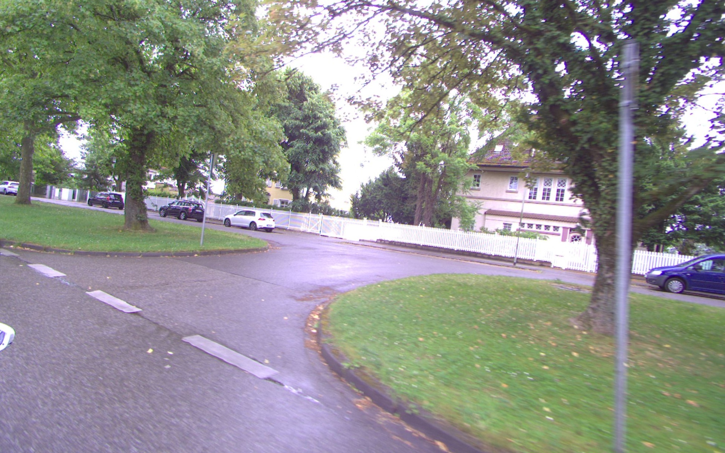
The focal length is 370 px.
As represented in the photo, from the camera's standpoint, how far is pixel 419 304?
719 centimetres

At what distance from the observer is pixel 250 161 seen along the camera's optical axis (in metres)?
13.5

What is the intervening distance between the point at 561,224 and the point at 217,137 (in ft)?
80.8

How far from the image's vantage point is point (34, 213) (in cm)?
1825

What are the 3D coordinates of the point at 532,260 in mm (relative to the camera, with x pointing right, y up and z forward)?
(10778, -1464, 23780)

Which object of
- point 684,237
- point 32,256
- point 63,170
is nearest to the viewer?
point 32,256

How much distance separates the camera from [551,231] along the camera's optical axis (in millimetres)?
28139

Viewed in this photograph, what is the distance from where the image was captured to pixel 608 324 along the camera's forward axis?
5.95 meters

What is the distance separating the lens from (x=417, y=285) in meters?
8.93

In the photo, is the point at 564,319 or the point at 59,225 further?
the point at 59,225

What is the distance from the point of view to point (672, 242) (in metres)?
19.3

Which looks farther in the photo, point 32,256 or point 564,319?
point 32,256

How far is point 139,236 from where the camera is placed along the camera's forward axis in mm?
13267

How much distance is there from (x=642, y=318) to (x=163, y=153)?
19.5 metres

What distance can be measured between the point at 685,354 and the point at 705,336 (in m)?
2.18

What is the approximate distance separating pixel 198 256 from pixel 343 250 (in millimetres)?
7282

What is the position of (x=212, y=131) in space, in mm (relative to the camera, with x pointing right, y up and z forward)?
(-5722, 3832, 14093)

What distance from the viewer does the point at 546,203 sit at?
2848 cm

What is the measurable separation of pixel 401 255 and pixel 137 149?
477 inches

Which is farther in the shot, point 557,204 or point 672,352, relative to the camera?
point 557,204

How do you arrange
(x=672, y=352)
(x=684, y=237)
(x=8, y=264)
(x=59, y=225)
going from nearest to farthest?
(x=672, y=352) < (x=8, y=264) < (x=59, y=225) < (x=684, y=237)

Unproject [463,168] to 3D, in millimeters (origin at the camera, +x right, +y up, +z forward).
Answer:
(6949, 4556, 25942)

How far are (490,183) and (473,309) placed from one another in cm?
2533
